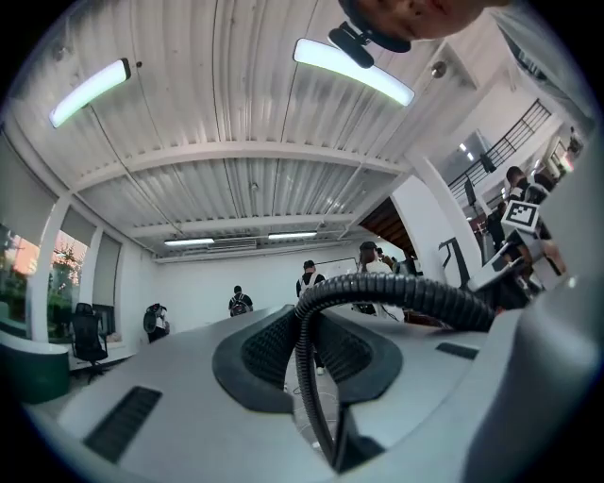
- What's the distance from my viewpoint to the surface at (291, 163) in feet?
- 6.3 ft
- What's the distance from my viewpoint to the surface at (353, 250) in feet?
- 16.7 ft
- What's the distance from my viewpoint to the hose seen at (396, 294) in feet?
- 0.2 ft
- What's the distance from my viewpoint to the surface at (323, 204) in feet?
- 10.0 ft
